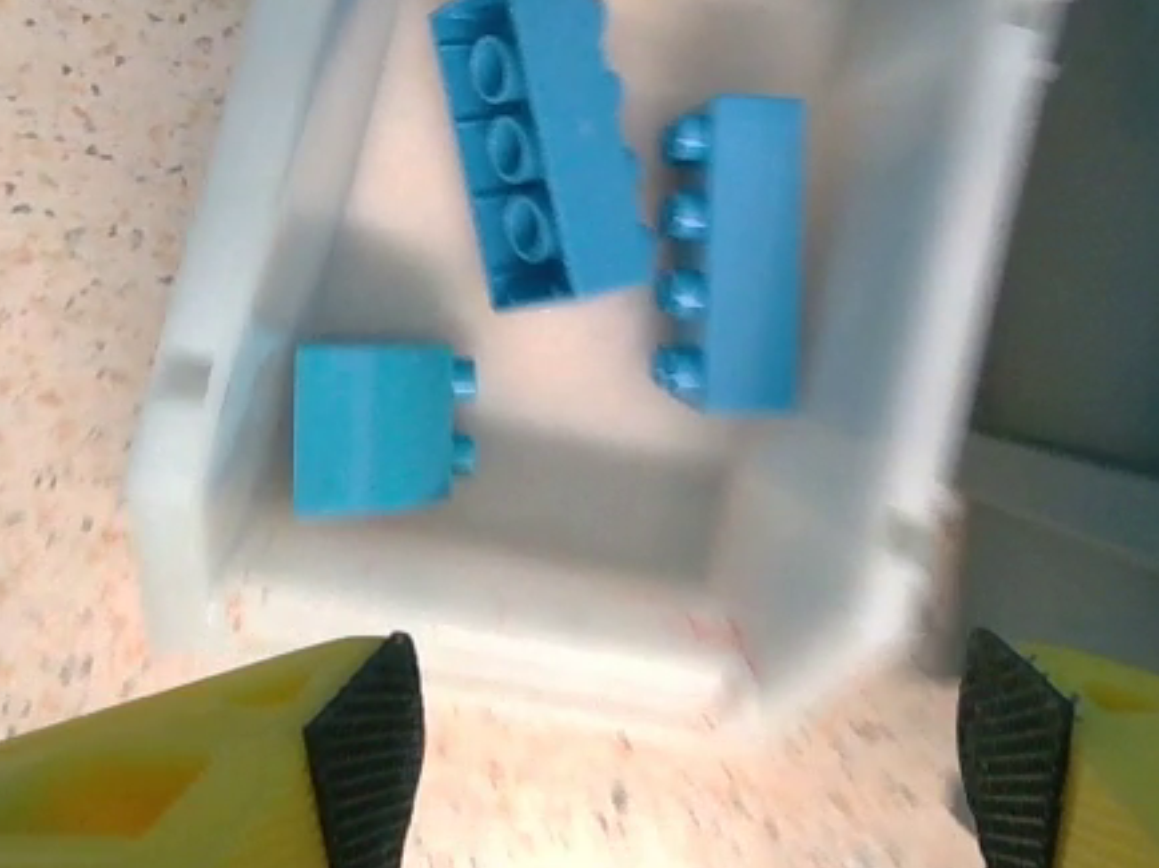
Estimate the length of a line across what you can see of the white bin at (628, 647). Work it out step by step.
True span ≈ 12.0 cm
Edge pixels: (224, 111), (993, 282)
Span in the image = √((993 - 224)² + (282 - 111)²) = 788 px
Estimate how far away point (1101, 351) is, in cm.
20.2
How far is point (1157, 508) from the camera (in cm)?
17.1
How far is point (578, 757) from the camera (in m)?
0.235
